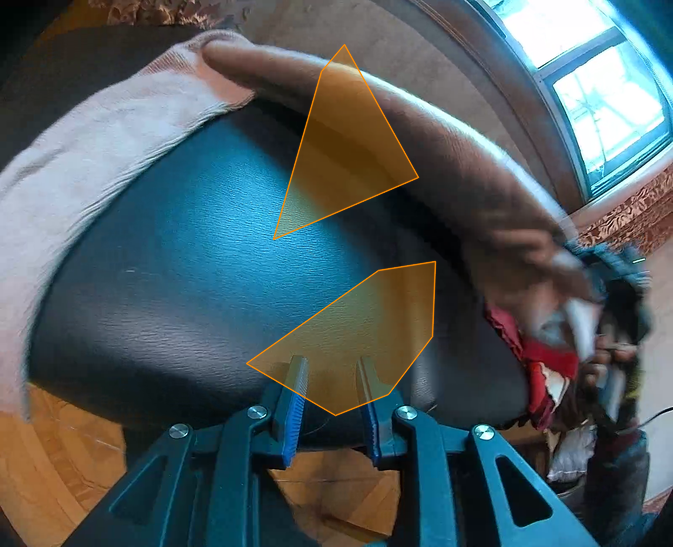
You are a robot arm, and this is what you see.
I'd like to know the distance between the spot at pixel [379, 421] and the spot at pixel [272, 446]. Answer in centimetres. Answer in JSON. {"answer_cm": 3}
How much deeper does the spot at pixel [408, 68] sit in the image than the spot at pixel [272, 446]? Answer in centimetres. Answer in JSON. {"answer_cm": 46}
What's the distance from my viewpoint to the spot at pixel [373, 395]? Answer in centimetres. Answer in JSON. {"answer_cm": 8}
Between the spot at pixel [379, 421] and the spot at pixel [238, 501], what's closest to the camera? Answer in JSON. {"answer": "spot at pixel [238, 501]"}
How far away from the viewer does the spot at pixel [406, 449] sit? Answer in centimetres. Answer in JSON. {"answer_cm": 6}
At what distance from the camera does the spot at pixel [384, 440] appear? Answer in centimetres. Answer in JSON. {"answer_cm": 7}
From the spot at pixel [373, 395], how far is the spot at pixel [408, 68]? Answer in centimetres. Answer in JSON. {"answer_cm": 81}
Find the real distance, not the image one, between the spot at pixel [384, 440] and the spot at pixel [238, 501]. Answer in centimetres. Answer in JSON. {"answer_cm": 4}
